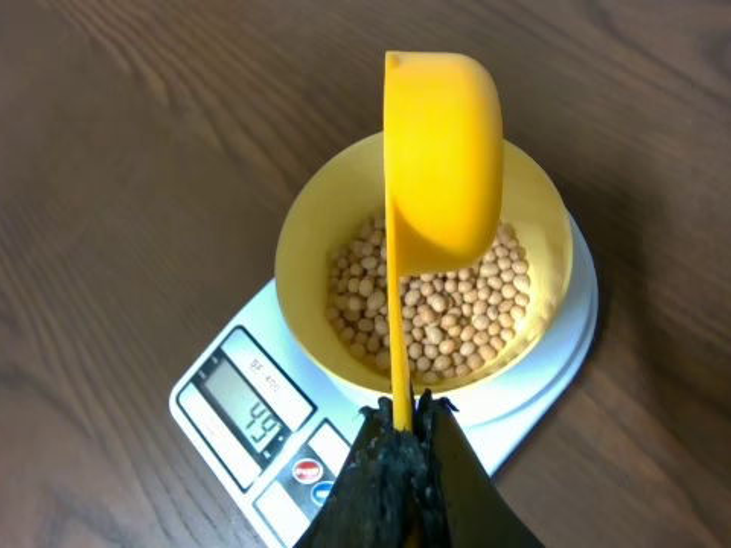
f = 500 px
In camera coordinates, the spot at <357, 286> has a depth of 22.7 centimeters.
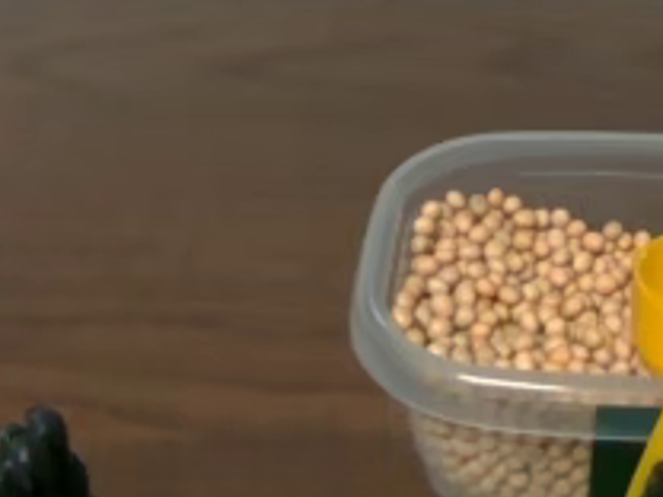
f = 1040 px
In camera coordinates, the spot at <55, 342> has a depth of 38.1 centimeters.
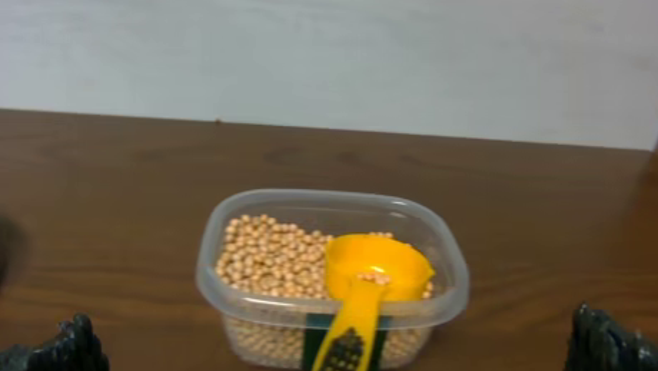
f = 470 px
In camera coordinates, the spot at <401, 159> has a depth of 57.4 centimeters.
